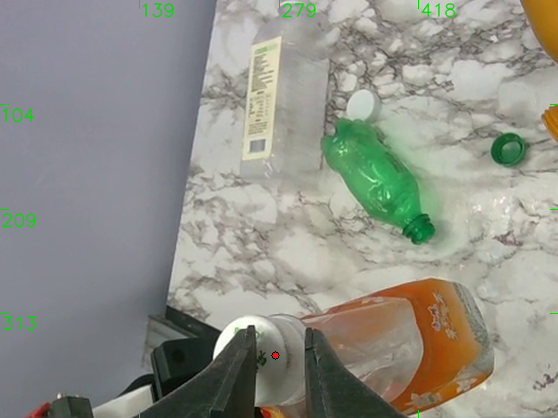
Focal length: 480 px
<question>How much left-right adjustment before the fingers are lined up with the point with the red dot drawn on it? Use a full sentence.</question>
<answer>The off-center distance of the point with the red dot drawn on it from the gripper centerline is 0.1 inches to the left.</answer>
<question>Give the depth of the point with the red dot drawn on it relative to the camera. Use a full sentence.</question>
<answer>The picture puts the point with the red dot drawn on it at a depth of 6.0 inches.</answer>
